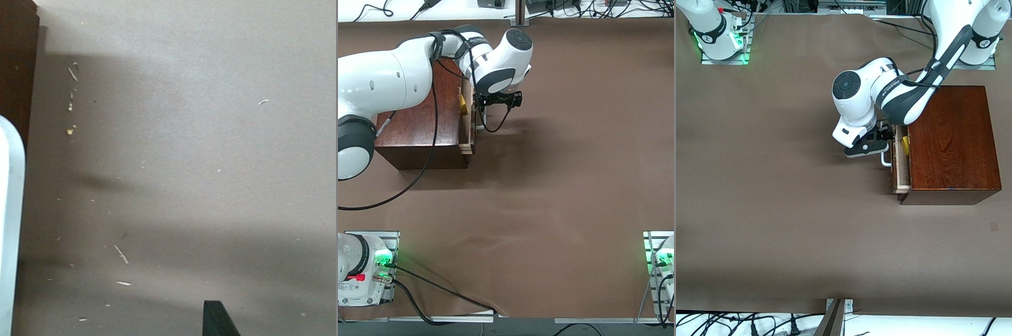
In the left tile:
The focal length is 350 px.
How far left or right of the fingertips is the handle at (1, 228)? left: 3.0 cm
